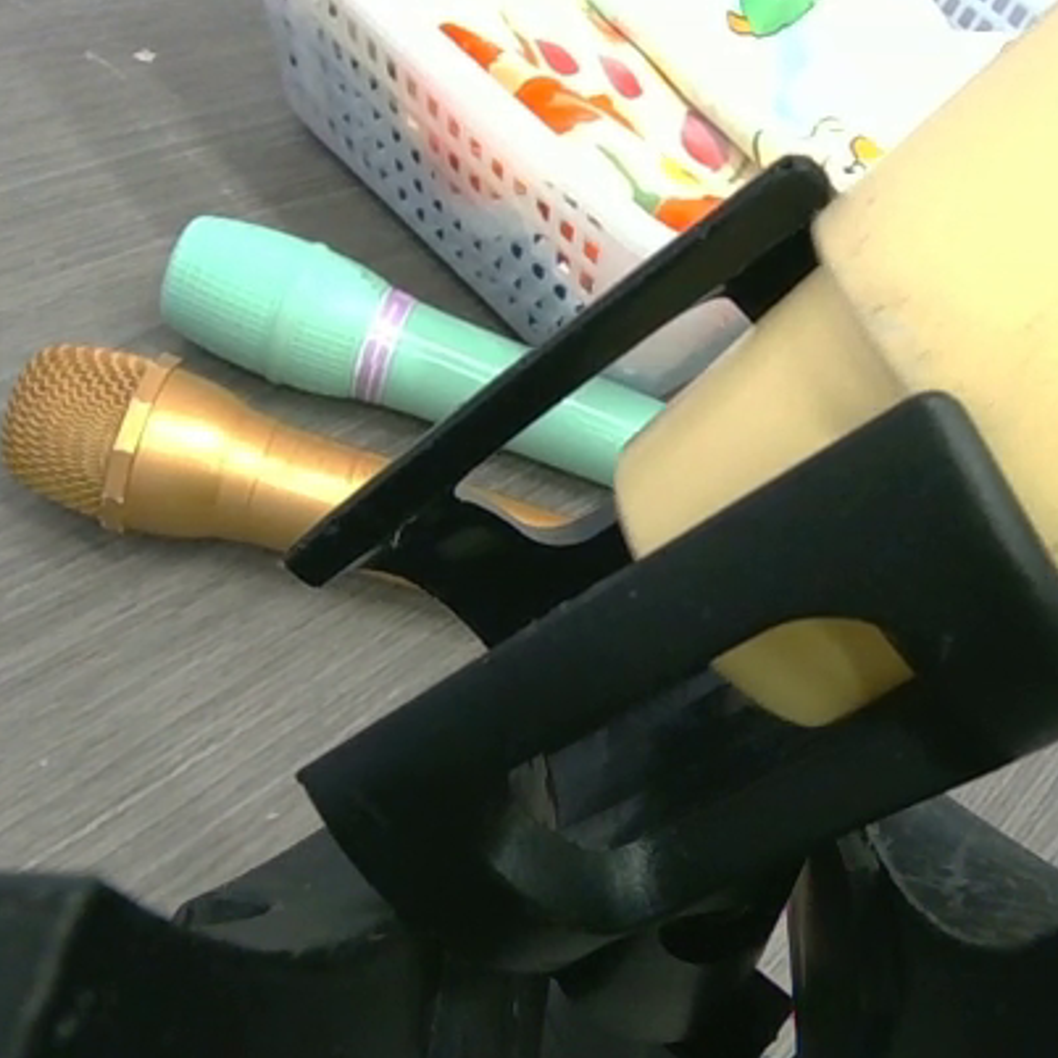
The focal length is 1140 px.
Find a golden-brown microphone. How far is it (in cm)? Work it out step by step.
Location: (140, 446)
Opposite edges: (147, 532), (218, 385)
Apparent span = sqrt((218 - 147)**2 + (532 - 385)**2) = 163 px
Real span ~ 4.3 cm
Depth = focal length * real span / apparent span = 1140 * 4.3 / 163 = 30.1 cm
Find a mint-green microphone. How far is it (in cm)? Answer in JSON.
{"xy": [272, 301], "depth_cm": 33.3}
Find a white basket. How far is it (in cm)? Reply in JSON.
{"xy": [396, 98], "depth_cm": 36.7}
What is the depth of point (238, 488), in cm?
29.7
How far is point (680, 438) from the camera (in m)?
0.076
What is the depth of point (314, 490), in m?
0.305
